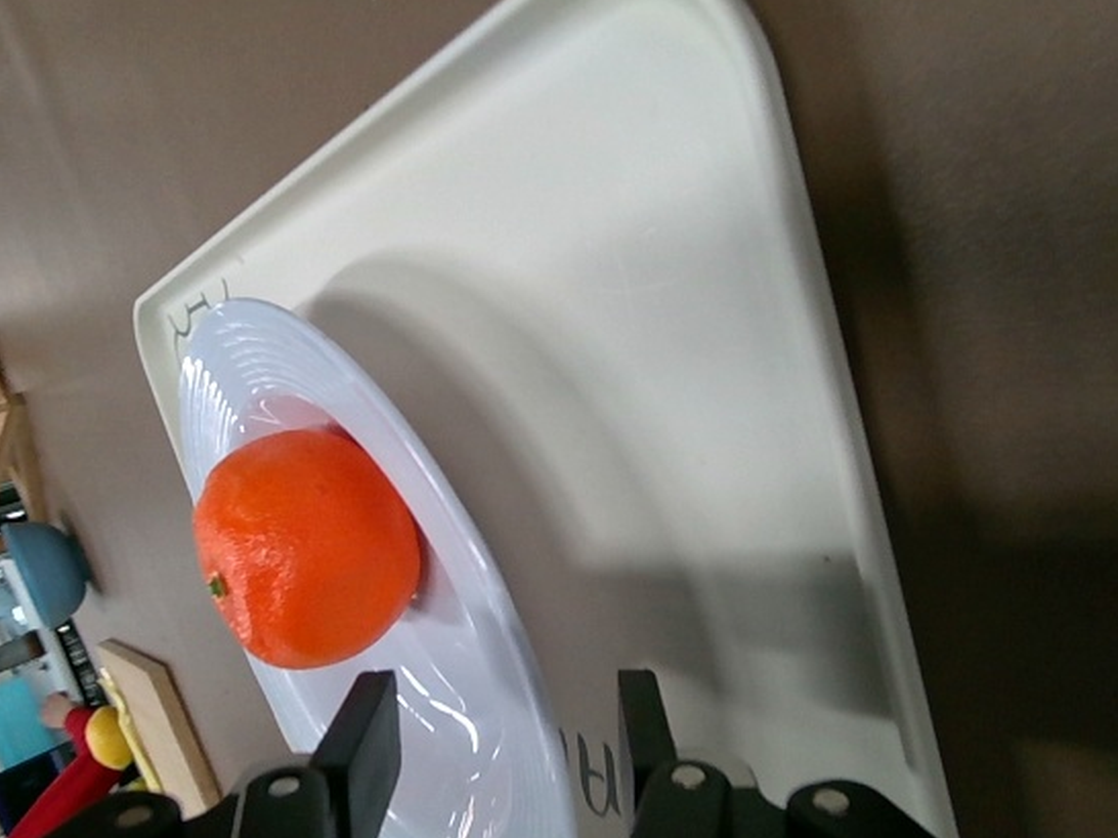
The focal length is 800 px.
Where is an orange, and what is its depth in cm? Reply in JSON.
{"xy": [304, 533], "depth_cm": 22.1}
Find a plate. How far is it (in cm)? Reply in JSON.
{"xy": [478, 830], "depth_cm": 24.9}
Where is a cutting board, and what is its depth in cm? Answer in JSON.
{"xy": [146, 683], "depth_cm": 75.4}
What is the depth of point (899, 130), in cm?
11.9
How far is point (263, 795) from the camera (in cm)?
11.2
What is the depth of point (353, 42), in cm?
21.4
